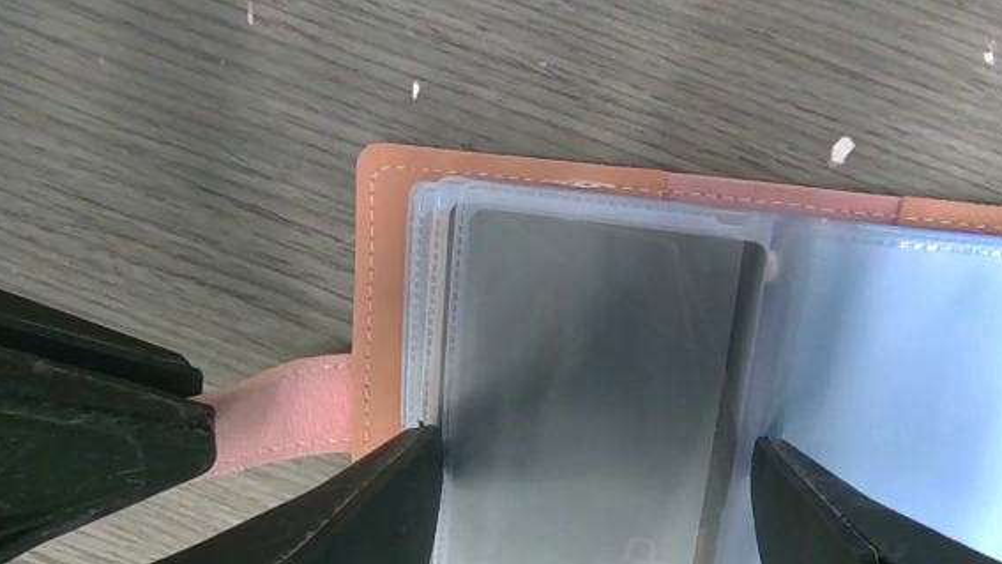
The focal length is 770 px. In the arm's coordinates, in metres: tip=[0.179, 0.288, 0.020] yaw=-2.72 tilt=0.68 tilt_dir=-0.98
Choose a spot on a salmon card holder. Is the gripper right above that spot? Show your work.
Salmon card holder: at (624, 320)
Going straight down, the gripper lands at: (589, 454)
Error right in the picture ~ 0.006 m
Error up in the picture ~ 0.027 m
Picture right, in the arm's axes = (cos(yaw), sin(yaw)) = (cos(-2.72), sin(-2.72)) = (-0.912, -0.409)
Picture up, in the arm's axes = (-sin(yaw), cos(yaw)) = (0.409, -0.912)
Move = error right * picture right + error up * picture up = 0.006 * (-0.912, -0.409) + 0.027 * (0.409, -0.912) = (0.006, -0.027) m
Goal = tip + move = (0.179, 0.288) + (0.006, -0.027) = (0.185, 0.261) m
Distance to move = sqrt(0.006**2 + (-0.027)**2) = 0.028 m
Lined up (within 0.02 m)? 0.028 >= 0.02, so no
